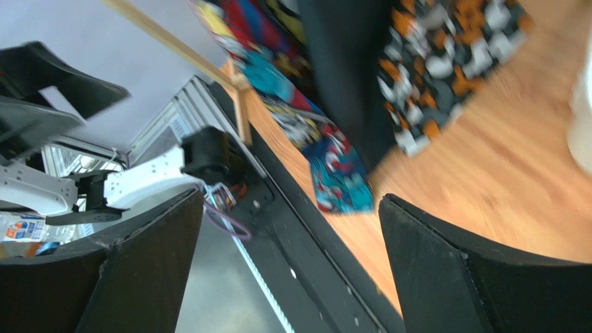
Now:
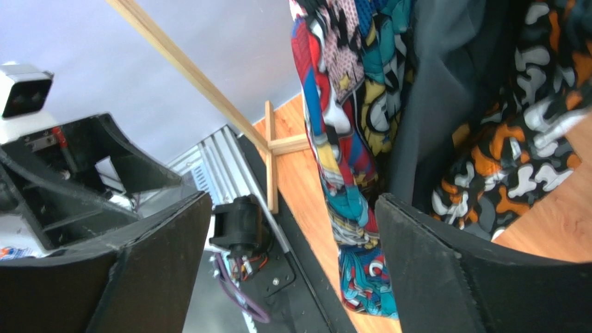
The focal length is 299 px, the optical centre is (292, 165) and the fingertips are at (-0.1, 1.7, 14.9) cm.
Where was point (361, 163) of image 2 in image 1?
[272, 40]
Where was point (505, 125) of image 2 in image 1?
out of view
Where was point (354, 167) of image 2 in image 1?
[265, 46]
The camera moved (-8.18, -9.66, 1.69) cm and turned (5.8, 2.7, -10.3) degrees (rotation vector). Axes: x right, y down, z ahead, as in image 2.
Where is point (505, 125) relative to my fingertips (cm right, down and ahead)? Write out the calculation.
Match in image 1: out of view, so can't triangulate
Depth ~ 29.3 cm
Right of the camera ~ 21.2 cm
Down from the camera ~ -4.0 cm
From the fingertips = (right, down, depth) - fingertips = (21.2, -4.0, 29.3) - (-0.1, 1.7, 14.9) = (21.3, -5.7, 14.4) cm
If I closed now, would that point be between the fingertips? no
